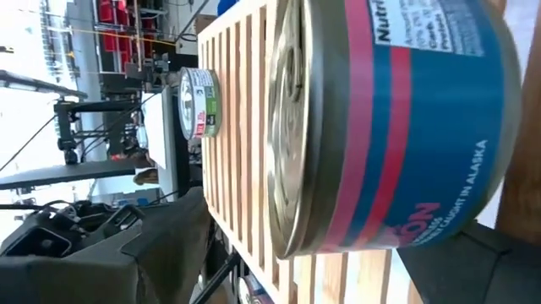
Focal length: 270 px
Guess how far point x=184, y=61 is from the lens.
3.457 m
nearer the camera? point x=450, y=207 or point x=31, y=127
point x=450, y=207
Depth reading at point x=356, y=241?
0.066 m
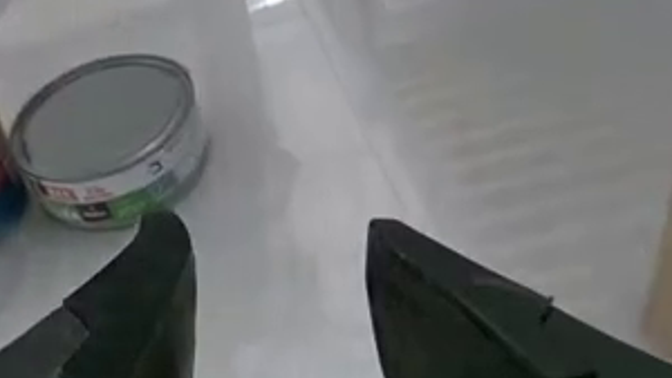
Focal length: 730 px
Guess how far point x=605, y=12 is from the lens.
0.370 m
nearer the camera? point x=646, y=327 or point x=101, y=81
point x=646, y=327
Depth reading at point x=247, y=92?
0.360 m
